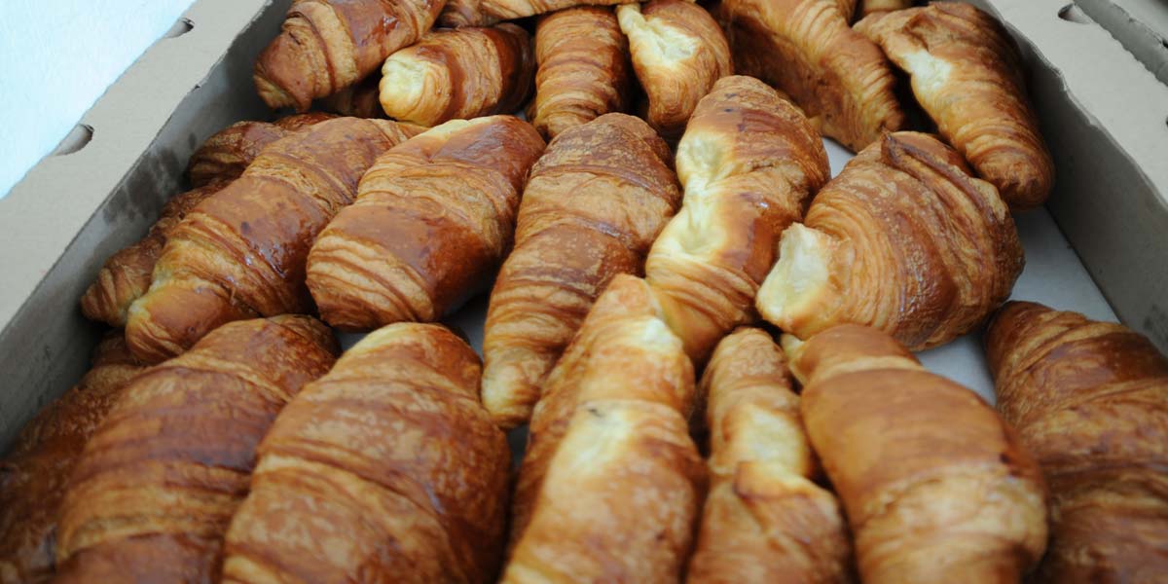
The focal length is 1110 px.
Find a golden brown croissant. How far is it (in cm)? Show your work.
Location: (570, 251)
Edge pixels: (490, 409), (640, 122)
Size in the image = √((640 − 490)² + (409 − 122)²) = 324 px
True size ≈ 12.5 cm
Depth = focal length × true size / size in the image = 1110 × 12.5 / 324 = 42.8 cm
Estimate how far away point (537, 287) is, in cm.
41.2
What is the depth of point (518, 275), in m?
0.418
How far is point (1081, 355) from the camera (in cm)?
38.8
